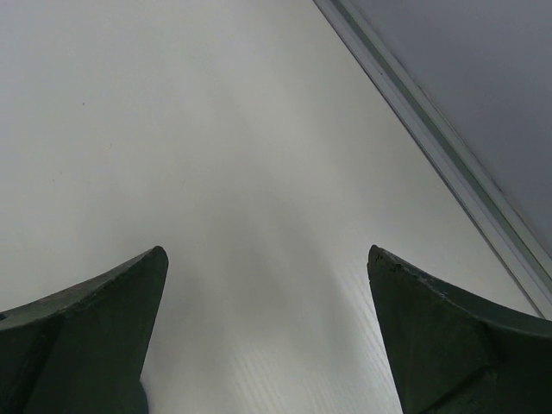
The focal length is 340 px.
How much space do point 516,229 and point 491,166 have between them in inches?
2.09

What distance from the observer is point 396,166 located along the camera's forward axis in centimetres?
26.8

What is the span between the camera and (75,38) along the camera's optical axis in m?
0.343

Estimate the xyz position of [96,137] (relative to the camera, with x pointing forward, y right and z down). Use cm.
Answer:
(30.7, -16.4, -6.6)

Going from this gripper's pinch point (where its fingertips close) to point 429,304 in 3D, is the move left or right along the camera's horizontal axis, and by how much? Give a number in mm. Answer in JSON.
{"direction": "right", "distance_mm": 46}

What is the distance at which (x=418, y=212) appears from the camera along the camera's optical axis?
0.839ft

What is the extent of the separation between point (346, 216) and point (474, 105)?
0.137 m

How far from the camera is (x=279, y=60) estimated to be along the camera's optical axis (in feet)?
1.009

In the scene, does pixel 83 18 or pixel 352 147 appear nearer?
pixel 352 147

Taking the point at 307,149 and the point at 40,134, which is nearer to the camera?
the point at 307,149

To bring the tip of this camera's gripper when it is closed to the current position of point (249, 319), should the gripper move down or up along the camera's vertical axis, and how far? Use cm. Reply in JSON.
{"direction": "down", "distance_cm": 6.0}

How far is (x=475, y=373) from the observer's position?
72mm

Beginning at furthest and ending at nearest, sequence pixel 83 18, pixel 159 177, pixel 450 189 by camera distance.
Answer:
pixel 83 18
pixel 159 177
pixel 450 189

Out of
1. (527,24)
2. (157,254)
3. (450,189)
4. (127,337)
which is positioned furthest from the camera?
(450,189)

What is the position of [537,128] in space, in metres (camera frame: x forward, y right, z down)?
(0.229, 0.180, -0.056)

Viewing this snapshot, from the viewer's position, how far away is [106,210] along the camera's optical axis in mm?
285

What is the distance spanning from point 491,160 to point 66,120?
0.377 m

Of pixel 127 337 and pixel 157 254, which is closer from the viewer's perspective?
pixel 127 337

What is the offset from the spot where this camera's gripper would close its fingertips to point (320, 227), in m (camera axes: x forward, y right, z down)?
(0.112, 0.038, -0.007)

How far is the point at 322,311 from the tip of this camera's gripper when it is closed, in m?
0.115

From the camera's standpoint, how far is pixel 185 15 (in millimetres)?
335

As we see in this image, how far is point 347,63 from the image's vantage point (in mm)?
299

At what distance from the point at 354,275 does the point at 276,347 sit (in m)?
0.077

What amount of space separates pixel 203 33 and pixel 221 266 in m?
0.227

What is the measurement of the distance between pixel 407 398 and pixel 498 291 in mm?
171

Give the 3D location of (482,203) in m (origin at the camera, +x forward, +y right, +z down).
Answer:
(0.265, 0.164, -0.005)

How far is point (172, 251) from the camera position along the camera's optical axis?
0.881ft
